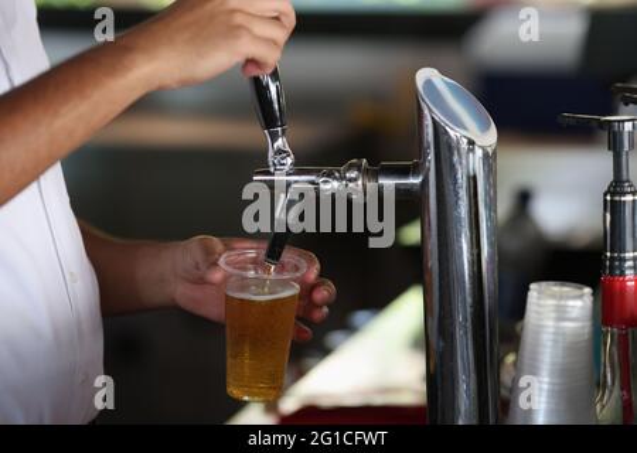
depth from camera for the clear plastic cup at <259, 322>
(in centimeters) 199 cm or so.
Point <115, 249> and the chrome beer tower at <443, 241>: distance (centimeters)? Roughly 72 cm in a straight line.
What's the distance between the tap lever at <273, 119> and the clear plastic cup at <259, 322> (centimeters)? Roughly 21 cm.
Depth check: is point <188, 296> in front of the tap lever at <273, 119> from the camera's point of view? nope
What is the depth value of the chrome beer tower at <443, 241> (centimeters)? About 194 cm from the camera.
